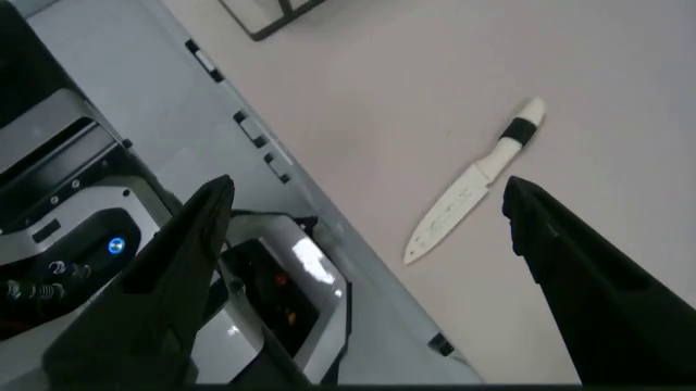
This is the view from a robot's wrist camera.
Question: From where this photo was taken, how far away is the white knife at (472, 186)?
(A) 26.5 in
(B) 12.5 in
Answer: B

Question: Find the distance between the surface at (328, 200) and the surface at (127, 111).
(A) 49.9 in
(B) 23.4 in
(C) 106.3 in
(D) 11.0 in
Answer: A

Question: How far back from the lens is the surface at (135, 343)?
(A) 4.5 in
(B) 8.0 in
(C) 2.6 in
(D) 14.1 in
Answer: C

Question: How far away from the viewer does the surface at (401, 268) sit?
(A) 12.2 in
(B) 6.8 in
Answer: A

Question: Does the surface at (127, 111) or the surface at (352, 45) sit farther from the camera?
(A) the surface at (352, 45)
(B) the surface at (127, 111)
Answer: B

